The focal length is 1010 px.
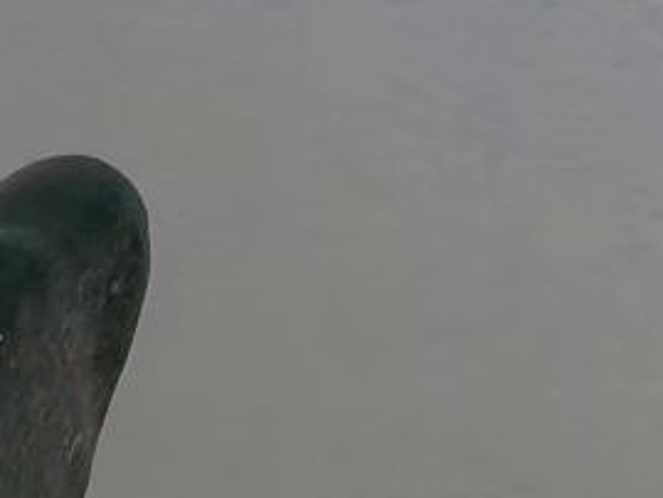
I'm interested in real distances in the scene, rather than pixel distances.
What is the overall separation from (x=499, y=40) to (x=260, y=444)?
0.209 m

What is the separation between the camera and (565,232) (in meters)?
0.362

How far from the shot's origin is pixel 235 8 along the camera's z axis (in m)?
0.299

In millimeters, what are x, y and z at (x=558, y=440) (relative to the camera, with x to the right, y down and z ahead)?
(97, 81, 438)

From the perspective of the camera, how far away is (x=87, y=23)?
0.302 metres

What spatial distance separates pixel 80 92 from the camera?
0.318 m

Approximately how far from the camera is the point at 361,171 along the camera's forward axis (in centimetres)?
34.1

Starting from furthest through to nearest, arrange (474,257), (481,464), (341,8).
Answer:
(481,464) > (474,257) > (341,8)

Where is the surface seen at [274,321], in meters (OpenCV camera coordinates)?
(-0.021, 0.027, 0.387)

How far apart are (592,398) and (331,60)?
195 millimetres

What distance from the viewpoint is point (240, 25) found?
303 mm

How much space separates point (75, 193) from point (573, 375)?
34.7 cm

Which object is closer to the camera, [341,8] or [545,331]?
[341,8]

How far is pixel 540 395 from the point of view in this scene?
41.9cm

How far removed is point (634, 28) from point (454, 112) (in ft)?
0.207

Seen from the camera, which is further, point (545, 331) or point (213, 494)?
point (213, 494)

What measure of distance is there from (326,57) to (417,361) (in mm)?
143

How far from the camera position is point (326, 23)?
303mm

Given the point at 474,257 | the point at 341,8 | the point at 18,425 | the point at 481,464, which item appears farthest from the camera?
the point at 481,464

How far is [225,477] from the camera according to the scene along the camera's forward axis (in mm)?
446

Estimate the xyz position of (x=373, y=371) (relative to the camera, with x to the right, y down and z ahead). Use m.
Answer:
(0.017, 0.047, 0.406)

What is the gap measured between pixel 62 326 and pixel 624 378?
365mm
